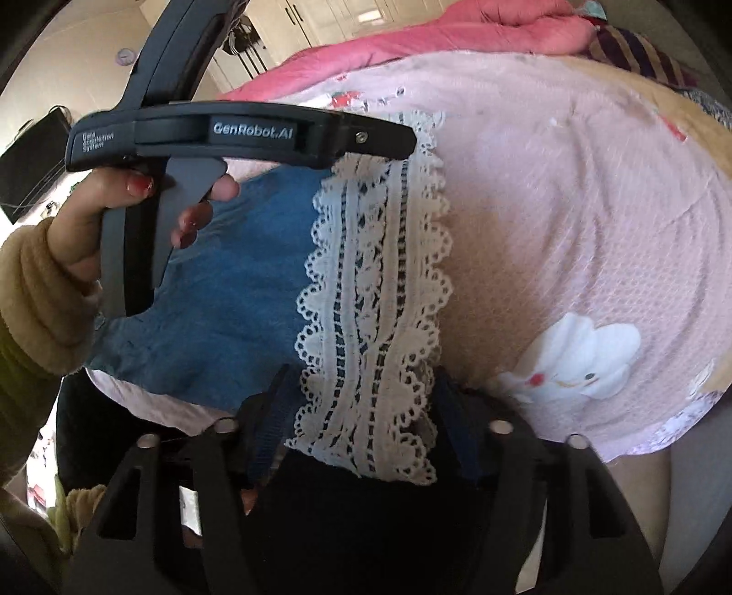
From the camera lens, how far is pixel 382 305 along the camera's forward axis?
110mm

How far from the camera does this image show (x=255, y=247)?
0.167 metres

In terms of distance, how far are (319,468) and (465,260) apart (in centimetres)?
11.4

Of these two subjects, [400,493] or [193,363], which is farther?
[193,363]

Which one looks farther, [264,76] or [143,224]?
[264,76]

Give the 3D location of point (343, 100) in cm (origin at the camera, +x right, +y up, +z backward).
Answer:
(-3.3, 33.4, -38.0)

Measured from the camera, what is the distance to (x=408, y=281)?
107 mm

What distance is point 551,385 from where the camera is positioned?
0.105 metres

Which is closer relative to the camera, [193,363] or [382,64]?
[193,363]

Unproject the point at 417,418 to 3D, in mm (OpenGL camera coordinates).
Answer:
(18, -40, -88)

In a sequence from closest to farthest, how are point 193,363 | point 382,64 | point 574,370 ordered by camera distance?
point 574,370 < point 193,363 < point 382,64

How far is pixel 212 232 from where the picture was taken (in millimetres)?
198

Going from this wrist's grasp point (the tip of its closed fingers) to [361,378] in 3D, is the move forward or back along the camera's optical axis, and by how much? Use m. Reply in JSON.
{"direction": "back", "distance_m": 0.025}

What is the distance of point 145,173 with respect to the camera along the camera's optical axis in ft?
0.299

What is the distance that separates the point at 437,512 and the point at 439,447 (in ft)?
0.090

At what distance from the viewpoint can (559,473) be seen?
2.05 inches

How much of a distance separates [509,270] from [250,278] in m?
0.140

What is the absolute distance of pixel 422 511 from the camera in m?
0.082

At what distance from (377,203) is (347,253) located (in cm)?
2.8

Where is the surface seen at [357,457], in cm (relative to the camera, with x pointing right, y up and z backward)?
(-0.2, -5.7, -9.2)

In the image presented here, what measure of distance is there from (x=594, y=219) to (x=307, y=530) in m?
0.194

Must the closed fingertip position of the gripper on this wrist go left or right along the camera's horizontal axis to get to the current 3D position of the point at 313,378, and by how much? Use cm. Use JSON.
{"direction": "left", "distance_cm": 2.2}

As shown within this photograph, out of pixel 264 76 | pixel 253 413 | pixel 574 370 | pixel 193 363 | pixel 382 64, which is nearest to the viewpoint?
pixel 253 413

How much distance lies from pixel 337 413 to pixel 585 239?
135 mm

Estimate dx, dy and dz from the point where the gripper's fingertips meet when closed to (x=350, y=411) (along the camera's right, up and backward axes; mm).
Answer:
(-6, -5, 28)

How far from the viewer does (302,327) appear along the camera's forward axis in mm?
130

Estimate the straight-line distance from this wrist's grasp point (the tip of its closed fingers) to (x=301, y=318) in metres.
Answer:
0.042
